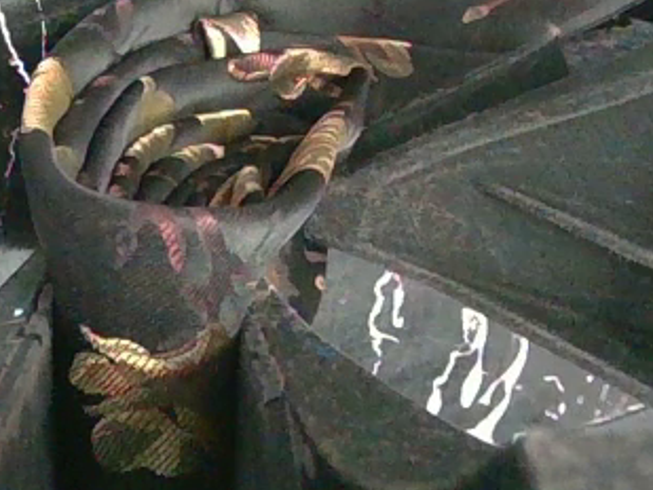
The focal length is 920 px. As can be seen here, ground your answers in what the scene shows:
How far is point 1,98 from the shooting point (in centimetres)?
17.1

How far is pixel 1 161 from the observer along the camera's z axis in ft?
0.580

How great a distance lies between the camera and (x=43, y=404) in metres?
0.099

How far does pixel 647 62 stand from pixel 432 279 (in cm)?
5.6

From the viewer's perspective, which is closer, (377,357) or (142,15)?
(142,15)

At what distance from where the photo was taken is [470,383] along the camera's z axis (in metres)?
0.304

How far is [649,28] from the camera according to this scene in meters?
0.172

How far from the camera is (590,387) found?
1.140 feet

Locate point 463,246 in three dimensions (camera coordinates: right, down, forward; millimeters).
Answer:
(24, 0, 178)

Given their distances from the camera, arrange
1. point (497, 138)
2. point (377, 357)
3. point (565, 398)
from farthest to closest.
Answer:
point (565, 398), point (377, 357), point (497, 138)

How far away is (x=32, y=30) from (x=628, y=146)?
0.356 ft

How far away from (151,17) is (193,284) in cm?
8.4

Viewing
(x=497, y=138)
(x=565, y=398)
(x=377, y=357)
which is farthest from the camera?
(x=565, y=398)

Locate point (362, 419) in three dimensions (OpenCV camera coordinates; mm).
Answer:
(3, 15, 84)

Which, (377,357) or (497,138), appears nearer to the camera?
(497,138)

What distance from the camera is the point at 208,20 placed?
17.8 cm

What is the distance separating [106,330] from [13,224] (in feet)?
0.295

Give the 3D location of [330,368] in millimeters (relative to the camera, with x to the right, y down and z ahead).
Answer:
(0, 13, 98)

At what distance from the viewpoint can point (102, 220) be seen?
0.103m

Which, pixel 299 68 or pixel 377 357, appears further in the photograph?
pixel 377 357

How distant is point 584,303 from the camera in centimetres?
17.5

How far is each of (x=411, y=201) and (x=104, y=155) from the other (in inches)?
2.44

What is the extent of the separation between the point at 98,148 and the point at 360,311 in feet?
0.442
